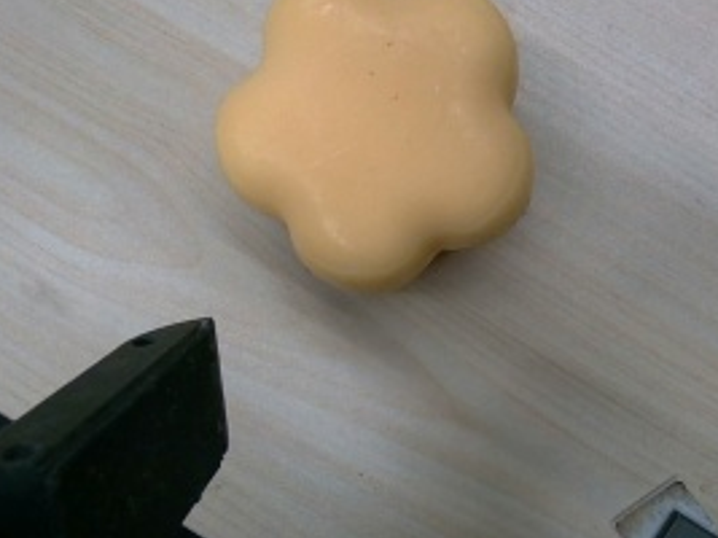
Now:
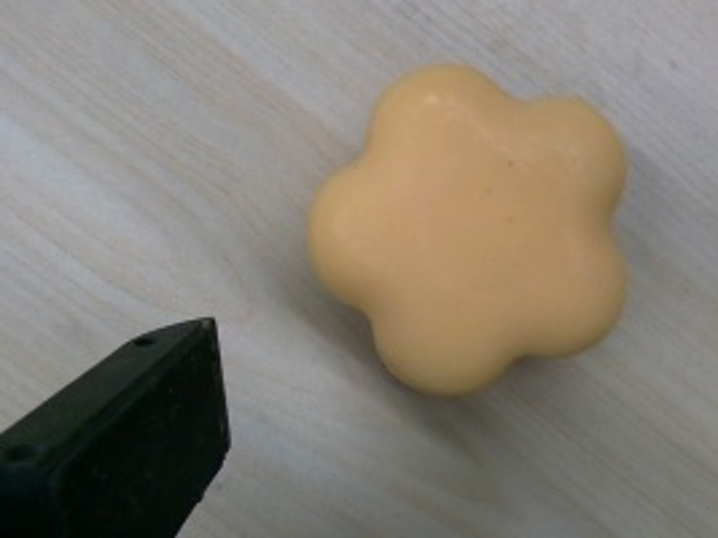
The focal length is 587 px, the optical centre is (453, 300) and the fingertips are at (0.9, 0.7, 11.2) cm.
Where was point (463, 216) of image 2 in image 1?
[350, 101]
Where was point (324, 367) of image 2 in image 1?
[272, 299]
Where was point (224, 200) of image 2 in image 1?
[165, 151]
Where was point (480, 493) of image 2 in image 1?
[441, 412]
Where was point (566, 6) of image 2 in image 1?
out of view
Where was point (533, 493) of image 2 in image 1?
[493, 406]
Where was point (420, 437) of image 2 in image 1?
[374, 358]
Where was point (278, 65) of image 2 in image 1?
[200, 20]
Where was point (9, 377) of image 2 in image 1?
out of view
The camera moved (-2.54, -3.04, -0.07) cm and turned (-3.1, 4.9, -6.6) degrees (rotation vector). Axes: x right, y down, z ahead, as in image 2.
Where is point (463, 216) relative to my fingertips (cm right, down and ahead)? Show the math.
Same point in image 1: (350, 101)
Lens distortion: small
Without the rotation = (350, 101) rotated by (3.1, -4.9, 6.6) degrees = (321, 47)
Parallax in y = 47 - 216 = -169 px
Pixels from centre = 47 - 300 = -253 px
Depth = (focal length * move down - pixels from centre * move ahead) / parallax = (587 * (-3.04) - (-253) * (-0.07)) / (-169) = (-1784.48 - 17.71) / (-169) = -1802.19 / (-169) = 10.7 cm
Right of the camera = (x - centre x) * depth / focal length = (463 - 453) * 10.7 / 587 = 0.2 cm
Down from the camera = (y - centre y) * depth / focal length = (216 - 300) * 10.7 / 587 = -1.5 cm
From the fingertips = (right, down, depth) - fingertips = (0.2, -1.5, 10.7) - (0.9, 0.7, 11.2) = (-0.7, -2.2, -0.5) cm
Would the fingertips close on that exact spot? no
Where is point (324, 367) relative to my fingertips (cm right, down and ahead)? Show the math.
Same point in image 1: (272, 299)
Lens distortion: small
Without the rotation = (272, 299) rotated by (3.1, -4.9, 6.6) degrees = (218, 242)
Parallax in y = 242 - 367 = -125 px
Pixels from centre = 242 - 300 = -58 px
Depth = (focal length * move down - pixels from centre * move ahead) / parallax = (587 * (-3.04) - (-58) * (-0.07)) / (-125) = (-1784.48 - 4.06) / (-125) = -1788.54 / (-125) = 14.3 cm
Right of the camera = (x - centre x) * depth / focal length = (324 - 453) * 14.3 / 587 = -3.1 cm
Down from the camera = (y - centre y) * depth / focal length = (367 - 300) * 14.3 / 587 = 1.6 cm
From the fingertips = (right, down, depth) - fingertips = (-3.1, 1.6, 14.3) - (0.9, 0.7, 11.2) = (-4.0, 0.9, 3.1) cm
Would the fingertips close on that exact spot? no
